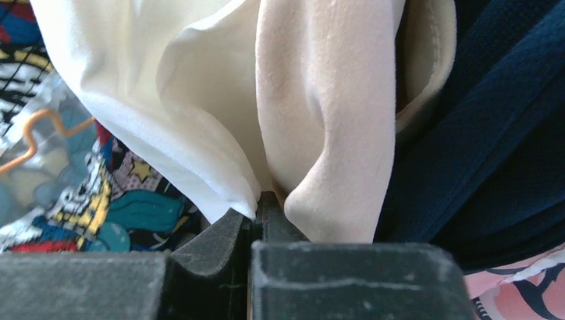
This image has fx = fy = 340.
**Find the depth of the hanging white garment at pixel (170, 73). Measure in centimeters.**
11 centimeters

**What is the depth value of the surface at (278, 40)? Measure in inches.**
3 inches

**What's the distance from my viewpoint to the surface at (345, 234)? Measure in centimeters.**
10 centimeters

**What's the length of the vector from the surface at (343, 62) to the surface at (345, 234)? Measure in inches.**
2 inches

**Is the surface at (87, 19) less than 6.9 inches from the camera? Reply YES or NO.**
YES

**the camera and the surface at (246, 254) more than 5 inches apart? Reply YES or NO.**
NO

